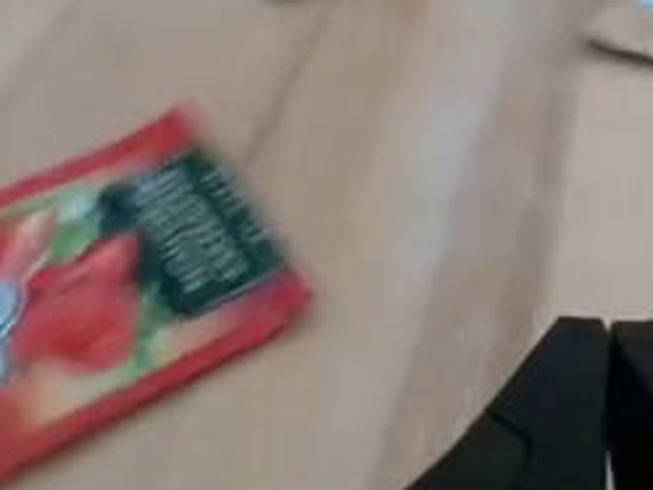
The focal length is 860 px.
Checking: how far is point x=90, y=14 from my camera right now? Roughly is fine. 0.24 metres
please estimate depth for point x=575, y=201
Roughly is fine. 0.19 metres
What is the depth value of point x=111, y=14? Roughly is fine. 0.24 metres
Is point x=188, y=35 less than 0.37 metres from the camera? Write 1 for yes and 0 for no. 1
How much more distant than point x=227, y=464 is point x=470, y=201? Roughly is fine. 0.03 metres
